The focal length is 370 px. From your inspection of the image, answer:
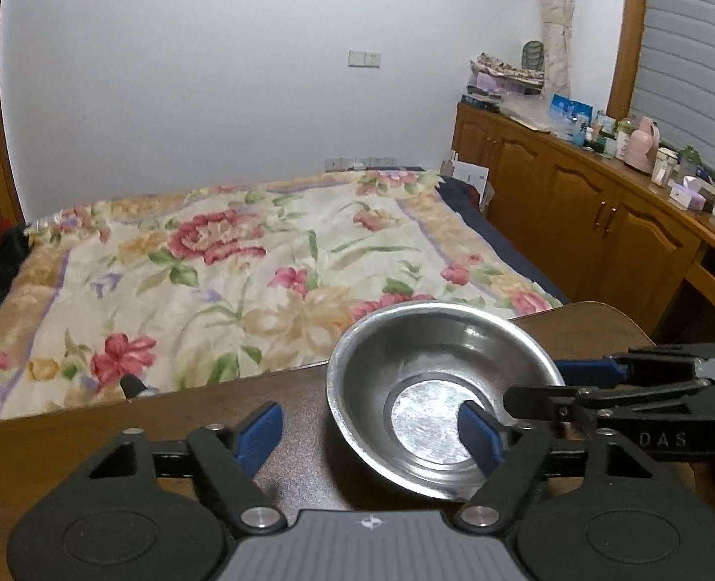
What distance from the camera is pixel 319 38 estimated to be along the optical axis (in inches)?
60.58

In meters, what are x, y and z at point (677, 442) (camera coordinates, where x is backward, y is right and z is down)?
(-0.094, 0.124, 0.056)

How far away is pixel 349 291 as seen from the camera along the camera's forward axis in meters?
0.775

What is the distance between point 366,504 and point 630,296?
1.338 metres

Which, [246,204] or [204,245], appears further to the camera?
[246,204]

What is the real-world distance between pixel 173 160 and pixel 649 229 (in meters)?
2.099

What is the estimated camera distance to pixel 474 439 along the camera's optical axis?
116 mm

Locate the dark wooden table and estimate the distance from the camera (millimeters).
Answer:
(295, 389), 222 millimeters

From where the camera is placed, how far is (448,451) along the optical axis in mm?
179

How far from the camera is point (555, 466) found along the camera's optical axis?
7.9 centimetres

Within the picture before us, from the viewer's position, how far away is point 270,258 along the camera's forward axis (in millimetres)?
839

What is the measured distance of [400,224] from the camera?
1.018m

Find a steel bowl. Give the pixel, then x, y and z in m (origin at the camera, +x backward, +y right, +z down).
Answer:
(434,374), at (-0.218, 0.047, 0.051)

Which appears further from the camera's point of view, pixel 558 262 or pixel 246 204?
pixel 558 262

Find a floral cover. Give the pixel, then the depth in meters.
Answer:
(250, 266), 0.811 meters

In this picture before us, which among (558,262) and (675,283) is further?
(558,262)

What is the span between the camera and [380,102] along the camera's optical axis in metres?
1.837

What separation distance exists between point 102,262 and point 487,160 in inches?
70.35

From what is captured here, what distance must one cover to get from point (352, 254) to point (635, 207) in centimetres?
101.0

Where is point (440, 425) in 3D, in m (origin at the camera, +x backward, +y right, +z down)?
(-0.192, 0.046, 0.075)
